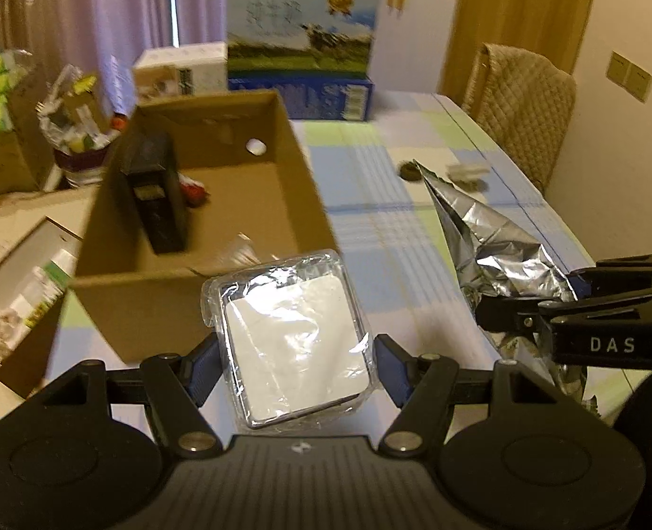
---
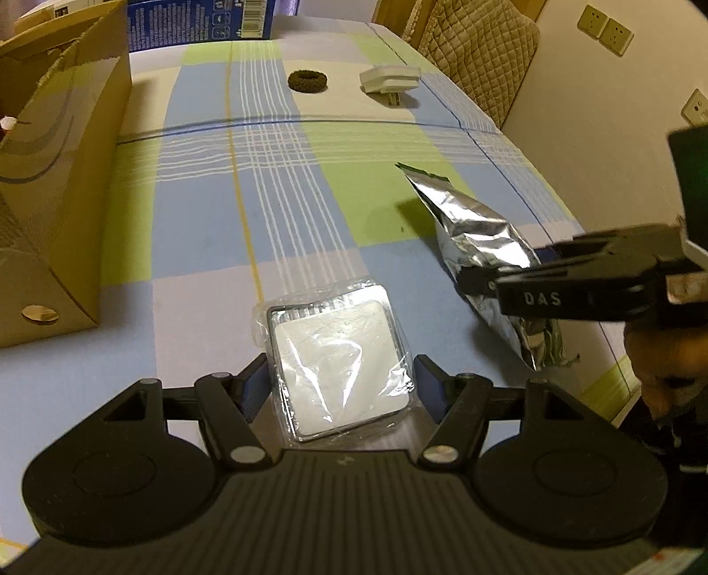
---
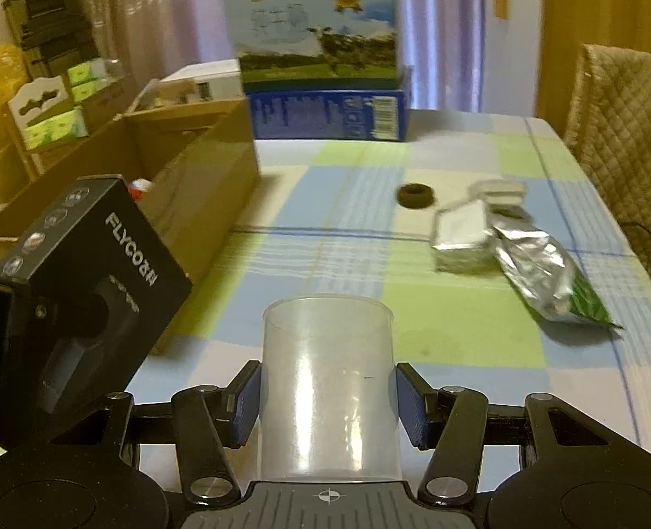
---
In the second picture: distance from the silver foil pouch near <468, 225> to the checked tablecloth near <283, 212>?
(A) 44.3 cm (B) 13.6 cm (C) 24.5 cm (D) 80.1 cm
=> (B)
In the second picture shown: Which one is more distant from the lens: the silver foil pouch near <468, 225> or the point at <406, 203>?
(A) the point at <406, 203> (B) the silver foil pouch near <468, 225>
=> (A)
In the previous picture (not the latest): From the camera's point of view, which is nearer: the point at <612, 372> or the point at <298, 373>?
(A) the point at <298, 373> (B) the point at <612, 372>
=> (A)
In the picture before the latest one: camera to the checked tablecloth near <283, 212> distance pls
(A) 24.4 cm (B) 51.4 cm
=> (A)
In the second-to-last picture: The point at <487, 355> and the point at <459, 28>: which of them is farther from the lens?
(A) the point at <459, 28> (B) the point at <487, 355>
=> (A)
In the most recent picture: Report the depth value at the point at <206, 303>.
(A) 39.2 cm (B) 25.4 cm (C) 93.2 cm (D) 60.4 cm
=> (A)
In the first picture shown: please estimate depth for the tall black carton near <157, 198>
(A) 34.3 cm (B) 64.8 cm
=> (A)
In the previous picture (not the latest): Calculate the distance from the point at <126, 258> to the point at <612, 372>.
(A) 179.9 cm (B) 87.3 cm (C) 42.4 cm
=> (C)
